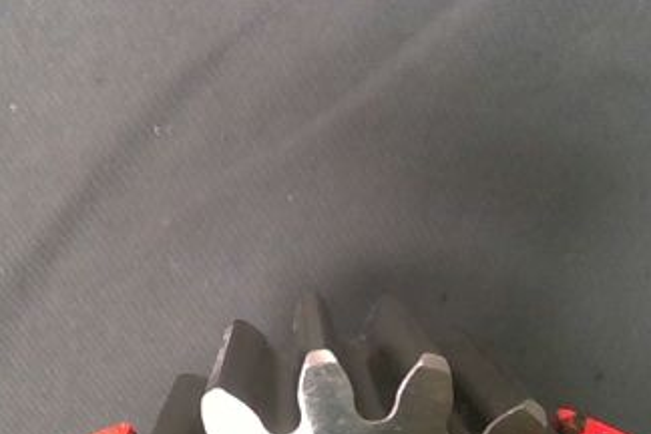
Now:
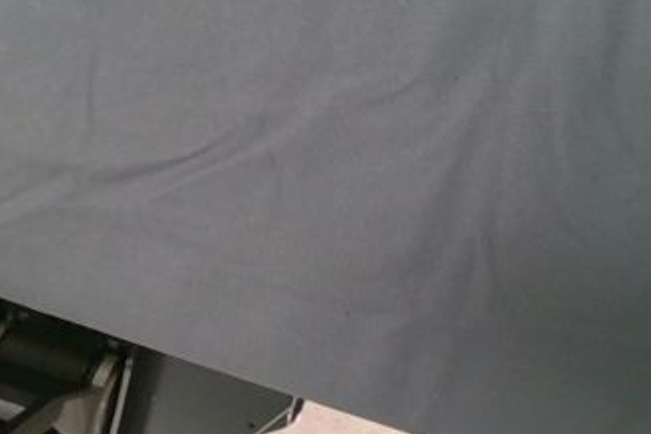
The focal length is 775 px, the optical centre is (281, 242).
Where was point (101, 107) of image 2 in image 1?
out of view
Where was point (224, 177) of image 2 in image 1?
out of view
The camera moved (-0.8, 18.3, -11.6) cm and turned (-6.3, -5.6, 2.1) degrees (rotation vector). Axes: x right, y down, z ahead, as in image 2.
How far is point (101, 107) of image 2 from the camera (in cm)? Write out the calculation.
Match in image 1: out of view, so can't triangulate
Depth ≈ 31.4 cm
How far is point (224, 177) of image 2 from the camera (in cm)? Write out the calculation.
Match in image 1: out of view, so can't triangulate
Depth ≈ 31.8 cm
